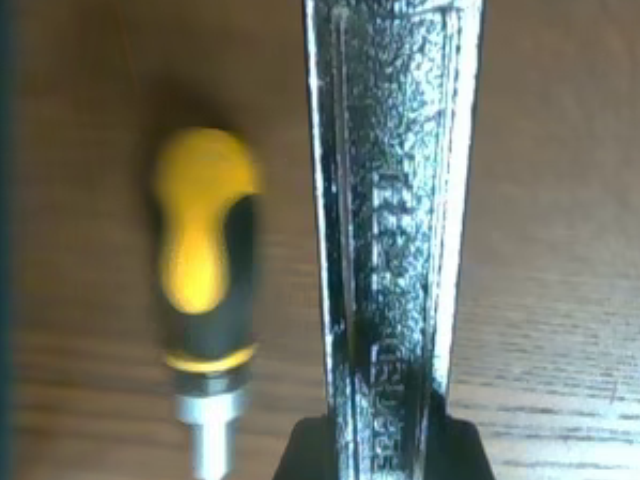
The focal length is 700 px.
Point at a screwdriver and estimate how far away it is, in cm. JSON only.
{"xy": [206, 181], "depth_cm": 18.2}
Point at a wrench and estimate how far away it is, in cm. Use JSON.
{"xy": [392, 20], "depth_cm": 7.2}
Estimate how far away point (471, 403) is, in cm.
22.7
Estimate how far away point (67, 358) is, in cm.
22.4
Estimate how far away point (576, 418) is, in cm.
22.8
